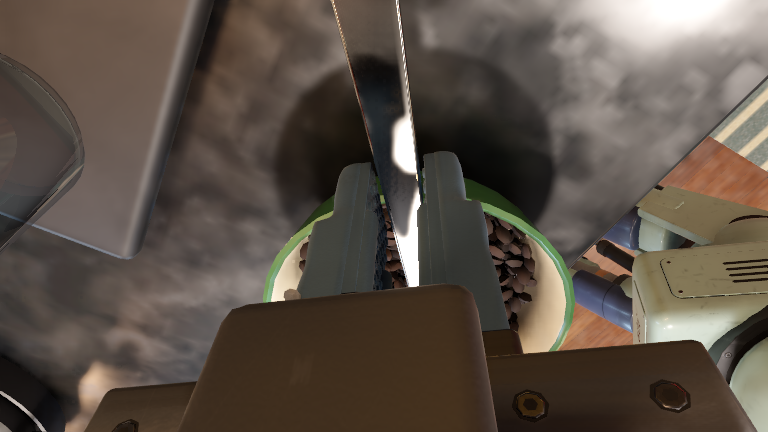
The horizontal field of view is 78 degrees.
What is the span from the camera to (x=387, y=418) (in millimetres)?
43

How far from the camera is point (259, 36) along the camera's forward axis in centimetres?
21.1

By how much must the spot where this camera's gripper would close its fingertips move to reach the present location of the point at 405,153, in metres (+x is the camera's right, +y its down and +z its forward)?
(0.000, -0.011, -0.015)

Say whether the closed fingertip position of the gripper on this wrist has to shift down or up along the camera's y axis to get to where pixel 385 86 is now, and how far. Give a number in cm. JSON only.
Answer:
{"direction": "up", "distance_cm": 2.8}

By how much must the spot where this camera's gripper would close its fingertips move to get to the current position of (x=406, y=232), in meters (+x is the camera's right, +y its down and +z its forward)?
(0.001, 0.013, 0.002)

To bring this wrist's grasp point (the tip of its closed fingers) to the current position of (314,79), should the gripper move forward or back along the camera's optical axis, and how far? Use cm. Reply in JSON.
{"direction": "forward", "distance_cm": 6.4}

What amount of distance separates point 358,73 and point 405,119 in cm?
1.9

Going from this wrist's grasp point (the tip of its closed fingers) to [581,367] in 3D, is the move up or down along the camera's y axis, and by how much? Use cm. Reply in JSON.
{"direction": "down", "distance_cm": 2.9}

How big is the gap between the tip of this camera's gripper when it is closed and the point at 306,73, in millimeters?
95

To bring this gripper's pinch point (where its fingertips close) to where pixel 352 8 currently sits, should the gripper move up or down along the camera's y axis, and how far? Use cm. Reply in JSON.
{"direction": "up", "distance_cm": 4.5}

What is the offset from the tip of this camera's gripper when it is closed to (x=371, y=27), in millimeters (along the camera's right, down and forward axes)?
(-10, -41, -36)

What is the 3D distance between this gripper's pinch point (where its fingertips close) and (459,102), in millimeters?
86

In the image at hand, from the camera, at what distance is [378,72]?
12.9 centimetres

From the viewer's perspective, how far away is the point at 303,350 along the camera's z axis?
0.051m

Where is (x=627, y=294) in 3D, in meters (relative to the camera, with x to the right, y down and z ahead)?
(0.388, 0.125, 0.758)

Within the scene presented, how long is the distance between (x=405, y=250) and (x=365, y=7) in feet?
0.261

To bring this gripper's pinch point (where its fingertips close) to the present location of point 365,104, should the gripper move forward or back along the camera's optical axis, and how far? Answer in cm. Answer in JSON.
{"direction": "back", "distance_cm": 2.4}

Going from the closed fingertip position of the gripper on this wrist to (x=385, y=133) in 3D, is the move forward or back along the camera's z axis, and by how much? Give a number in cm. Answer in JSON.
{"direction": "back", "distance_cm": 1.9}

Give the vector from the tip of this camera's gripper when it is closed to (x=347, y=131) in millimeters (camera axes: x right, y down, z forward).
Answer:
(-25, -35, 78)
